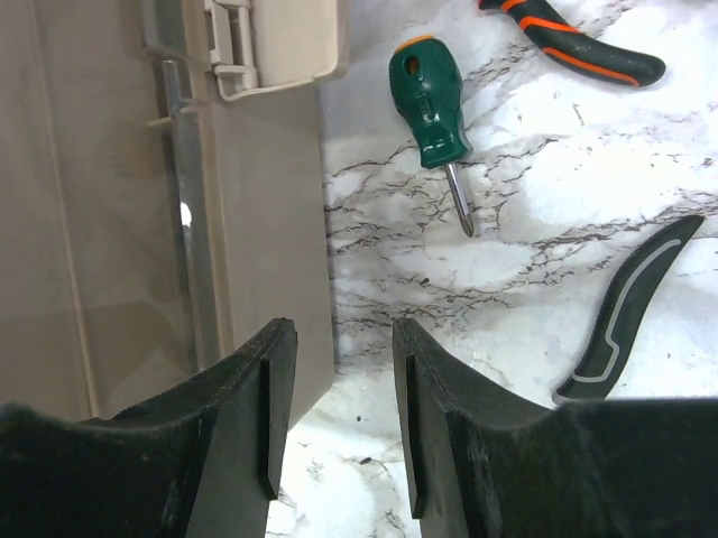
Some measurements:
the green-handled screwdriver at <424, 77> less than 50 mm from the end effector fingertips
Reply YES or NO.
NO
